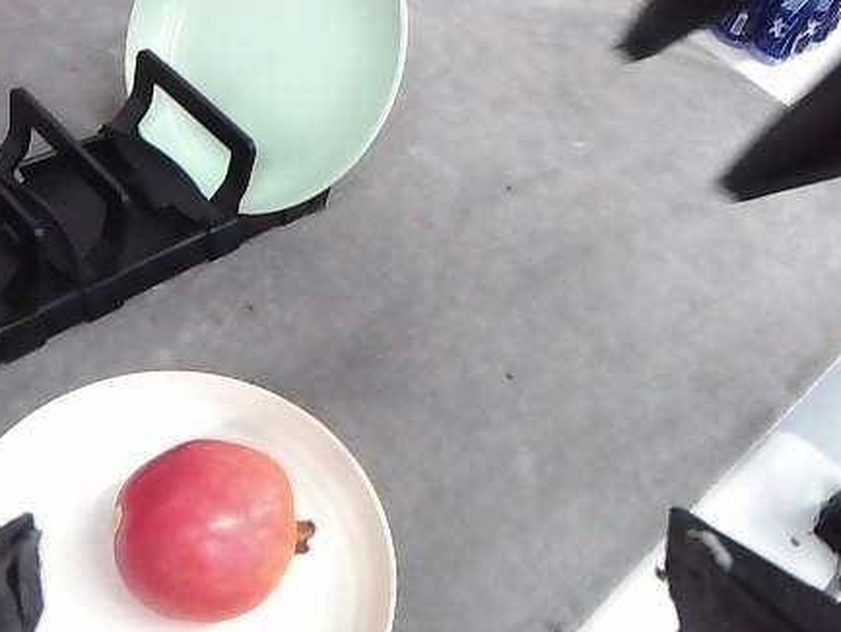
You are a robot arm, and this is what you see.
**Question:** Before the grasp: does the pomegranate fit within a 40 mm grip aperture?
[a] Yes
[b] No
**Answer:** b

